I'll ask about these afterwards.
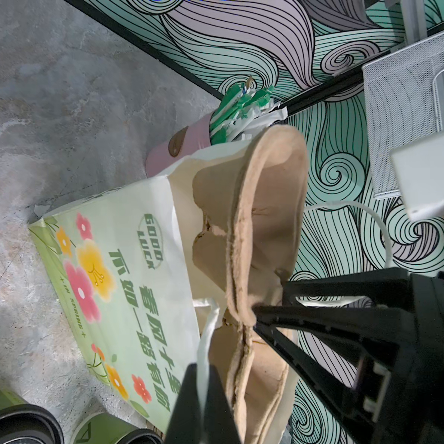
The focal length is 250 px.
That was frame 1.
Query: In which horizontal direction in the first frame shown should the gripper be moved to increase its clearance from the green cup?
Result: right
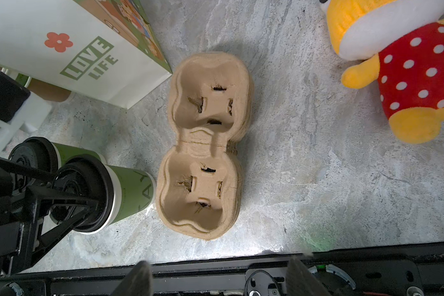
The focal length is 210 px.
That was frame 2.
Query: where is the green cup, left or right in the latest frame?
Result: left
